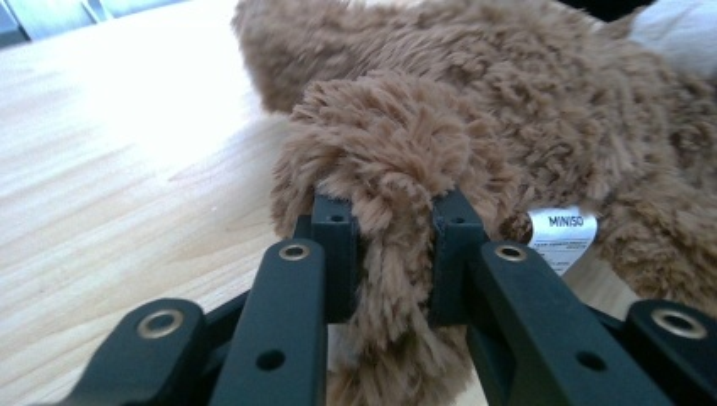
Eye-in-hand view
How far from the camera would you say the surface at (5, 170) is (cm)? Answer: 22.6
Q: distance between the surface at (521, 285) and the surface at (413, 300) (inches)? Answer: 1.1
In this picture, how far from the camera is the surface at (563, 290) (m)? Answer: 0.064
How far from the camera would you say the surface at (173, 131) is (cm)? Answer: 25.7
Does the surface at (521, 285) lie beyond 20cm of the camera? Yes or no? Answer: No.
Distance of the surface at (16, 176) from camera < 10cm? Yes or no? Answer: No.
